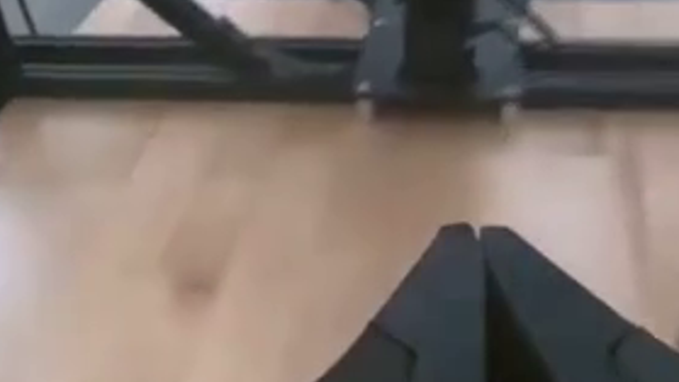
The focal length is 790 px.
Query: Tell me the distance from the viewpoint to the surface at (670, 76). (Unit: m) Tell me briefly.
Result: Relative to the camera, the surface at (670, 76) sits at a depth of 0.578 m.
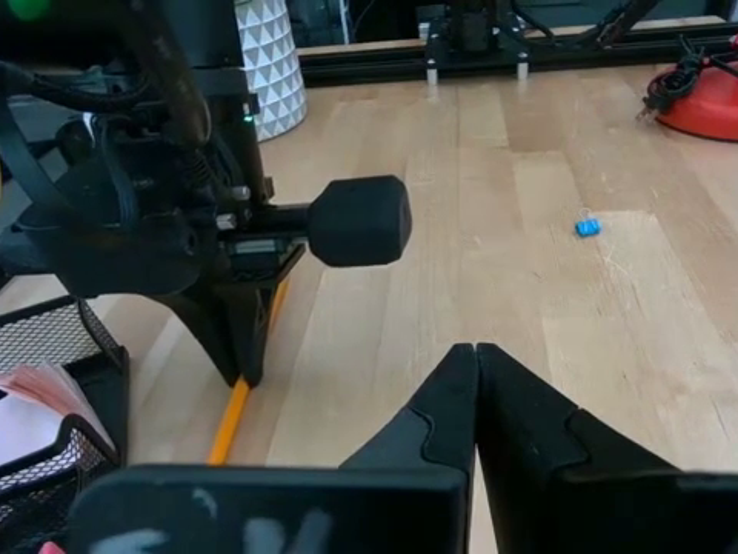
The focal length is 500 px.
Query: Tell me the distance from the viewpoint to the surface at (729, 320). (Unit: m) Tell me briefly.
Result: Relative to the camera, the surface at (729, 320) sits at a depth of 0.263 m.
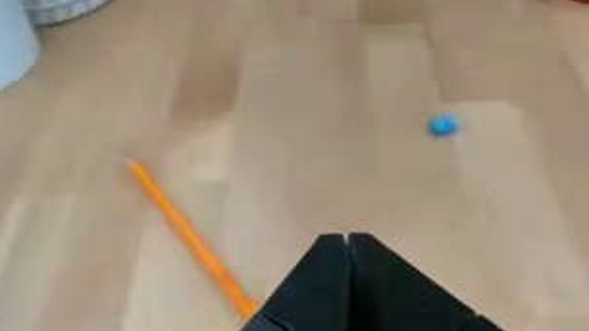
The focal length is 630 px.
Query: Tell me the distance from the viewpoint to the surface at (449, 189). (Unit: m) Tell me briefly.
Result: Relative to the camera, the surface at (449, 189) sits at a depth of 0.370 m.
